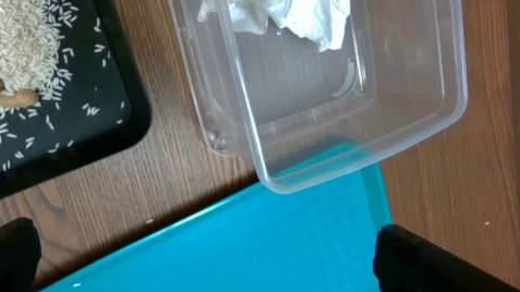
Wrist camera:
Operator: Move the end effector until it points at the teal tray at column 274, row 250 — how far in each direction, sideways and vertical?
Robot: Slide 6.6 cm to the right and 20.7 cm down.
Operator: Ignoring left-right and up-down, how far ahead of the fingers along the tool axis is the teal tray?
Robot: About 18.8 cm along the axis.
